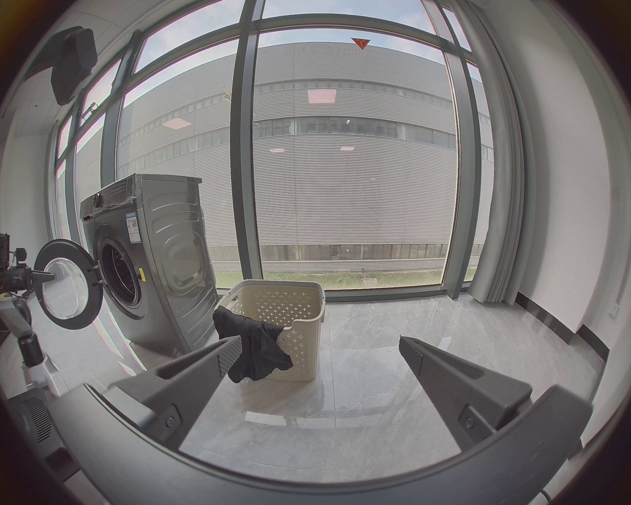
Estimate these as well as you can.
the grey washing machine near [165, 236] ↔ the cream laundry basket near [310, 295] distance (millimeters): 654
closest between the surface at [363, 258] and the dark garment near [253, 346]: dark garment near [253, 346]
the grey washing machine near [165, 236] depth from viewpoint (millimeters): 539
the dark garment near [253, 346] ↔ the surface at [224, 170] distance (millimeters): 1026
